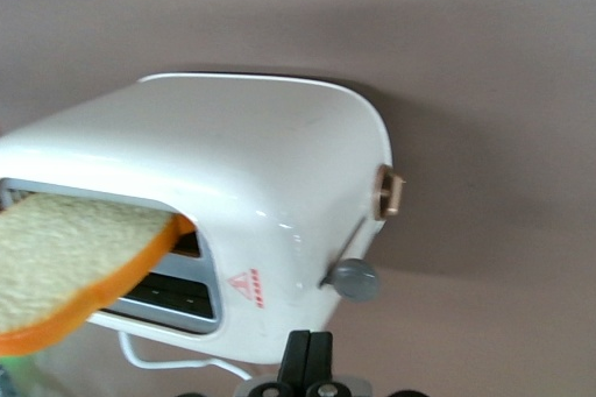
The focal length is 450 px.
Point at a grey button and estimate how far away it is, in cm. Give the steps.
Location: (354, 279)
Endpoints: (333, 269), (377, 291)
Size in the image = √((377 - 333)² + (291 - 269)²) = 49 px
True size ≈ 2.4 cm
Depth = focal length × true size / size in the image = 450 × 2.4 / 49 = 22.0 cm
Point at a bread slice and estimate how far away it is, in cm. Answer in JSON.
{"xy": [58, 275], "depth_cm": 21.7}
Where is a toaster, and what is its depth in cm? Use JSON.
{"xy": [233, 175], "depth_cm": 20.8}
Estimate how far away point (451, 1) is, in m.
0.279
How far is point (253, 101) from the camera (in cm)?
28.5
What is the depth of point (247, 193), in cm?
20.4
